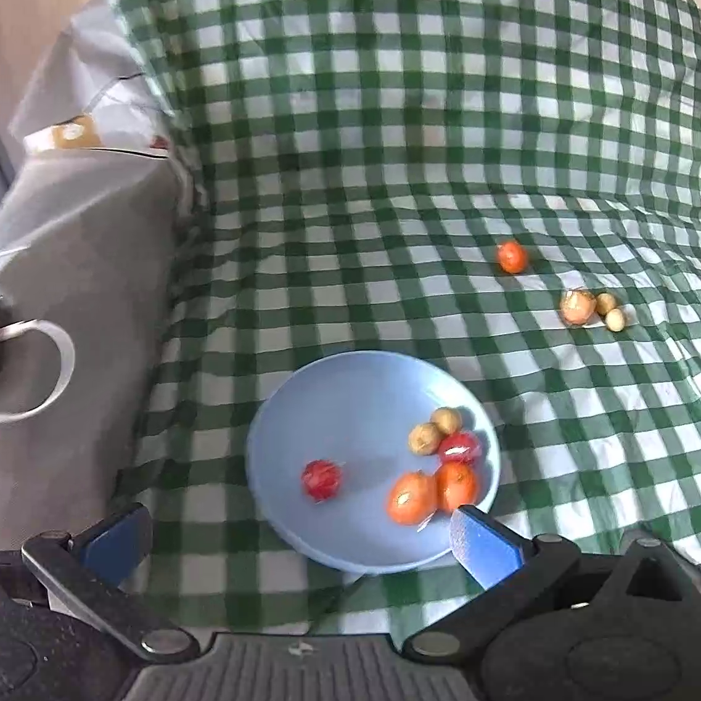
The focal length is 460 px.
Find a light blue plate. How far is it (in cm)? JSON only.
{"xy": [349, 410], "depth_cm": 38.5}
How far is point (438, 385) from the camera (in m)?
0.380
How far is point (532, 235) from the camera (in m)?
0.525
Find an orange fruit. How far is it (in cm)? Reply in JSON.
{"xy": [410, 502], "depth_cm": 30.6}
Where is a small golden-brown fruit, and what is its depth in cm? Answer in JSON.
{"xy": [425, 438], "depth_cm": 34.7}
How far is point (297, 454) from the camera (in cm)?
35.9
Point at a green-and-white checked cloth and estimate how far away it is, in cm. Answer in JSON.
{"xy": [370, 137], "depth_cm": 55.3}
